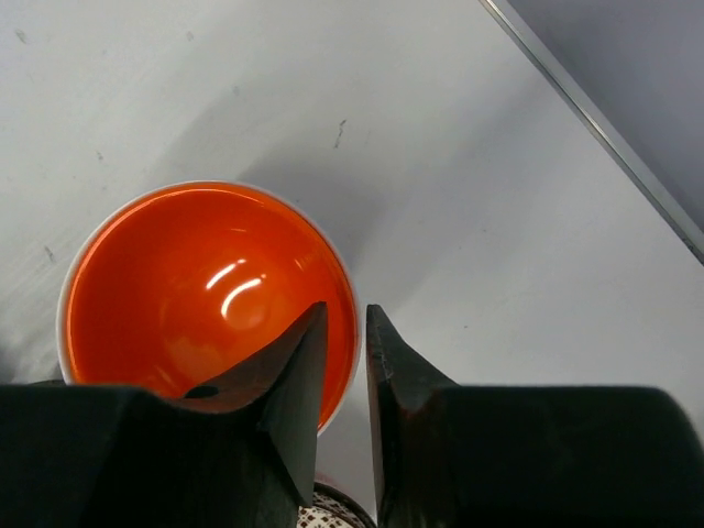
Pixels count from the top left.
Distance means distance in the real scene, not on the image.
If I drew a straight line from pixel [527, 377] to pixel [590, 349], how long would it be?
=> About 4.8 cm.
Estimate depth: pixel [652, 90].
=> About 27.0 cm.
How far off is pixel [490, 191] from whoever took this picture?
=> About 27.3 cm.
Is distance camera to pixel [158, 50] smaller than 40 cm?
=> Yes.
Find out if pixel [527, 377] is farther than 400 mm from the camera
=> No.
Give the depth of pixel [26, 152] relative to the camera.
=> About 23.9 cm.
